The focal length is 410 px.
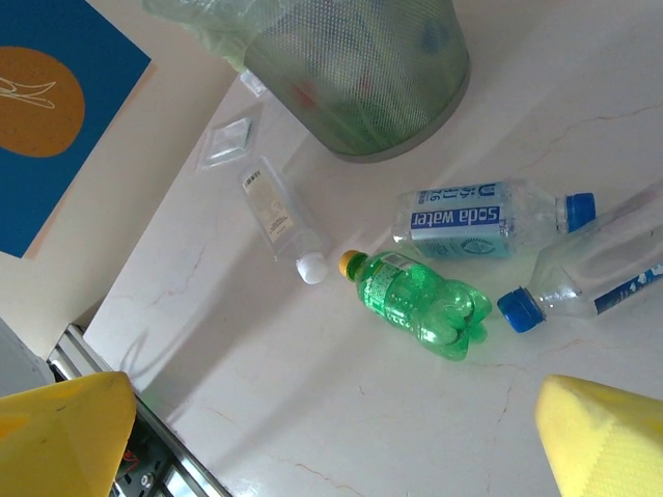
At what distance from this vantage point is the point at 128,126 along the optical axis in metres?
0.735

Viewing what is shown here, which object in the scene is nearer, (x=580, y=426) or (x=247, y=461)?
(x=580, y=426)

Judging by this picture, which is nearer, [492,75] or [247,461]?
[247,461]

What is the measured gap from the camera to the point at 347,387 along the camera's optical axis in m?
0.393

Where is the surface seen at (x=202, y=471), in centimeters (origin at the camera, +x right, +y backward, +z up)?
(-14.2, -44.4, -24.6)

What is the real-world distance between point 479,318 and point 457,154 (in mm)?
202

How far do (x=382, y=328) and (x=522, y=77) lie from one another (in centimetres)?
31.1

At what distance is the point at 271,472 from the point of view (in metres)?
0.398

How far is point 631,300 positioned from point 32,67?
2.673 feet

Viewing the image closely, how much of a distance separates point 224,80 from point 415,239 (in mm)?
672

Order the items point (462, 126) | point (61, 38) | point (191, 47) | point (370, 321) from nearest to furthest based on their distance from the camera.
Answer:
point (370, 321), point (462, 126), point (61, 38), point (191, 47)

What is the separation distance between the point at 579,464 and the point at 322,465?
338 millimetres

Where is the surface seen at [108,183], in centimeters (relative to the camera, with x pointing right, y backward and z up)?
(-40.5, -73.3, 11.9)

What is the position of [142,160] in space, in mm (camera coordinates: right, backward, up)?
(-359, -769, 168)

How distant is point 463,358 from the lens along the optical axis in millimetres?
322

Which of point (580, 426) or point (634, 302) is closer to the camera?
point (580, 426)

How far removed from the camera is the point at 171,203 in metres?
0.731

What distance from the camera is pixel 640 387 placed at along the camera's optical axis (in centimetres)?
27.8

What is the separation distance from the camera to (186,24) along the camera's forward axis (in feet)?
1.182

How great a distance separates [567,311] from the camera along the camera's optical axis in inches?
11.55

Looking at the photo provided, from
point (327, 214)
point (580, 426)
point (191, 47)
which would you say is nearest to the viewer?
point (580, 426)

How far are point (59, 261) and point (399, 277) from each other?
0.643m

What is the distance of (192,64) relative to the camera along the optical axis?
798 millimetres
